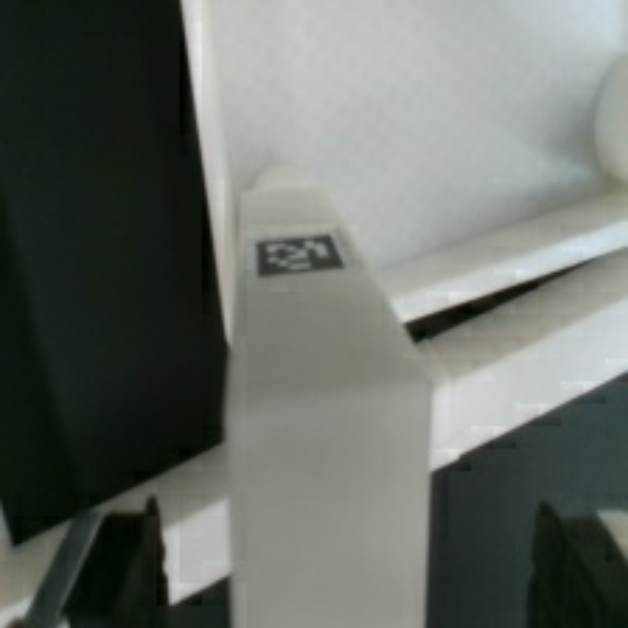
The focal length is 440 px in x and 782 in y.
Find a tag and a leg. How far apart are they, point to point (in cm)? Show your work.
Tag: at (298, 250), depth ≈ 11.6 cm
Leg: at (323, 421), depth ≈ 6.7 cm
Gap in the image plane ≈ 1.9 cm
Depth gap = 11.6 − 6.7 = 4.9 cm
Total distance = √(gap in the image plane² + depth gap²) = √(1.9² + 4.9²) = 5.3 cm
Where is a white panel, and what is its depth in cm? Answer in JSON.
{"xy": [421, 141], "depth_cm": 19.8}
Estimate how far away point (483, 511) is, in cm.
23.8
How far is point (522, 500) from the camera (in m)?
0.24
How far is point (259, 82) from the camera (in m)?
0.18
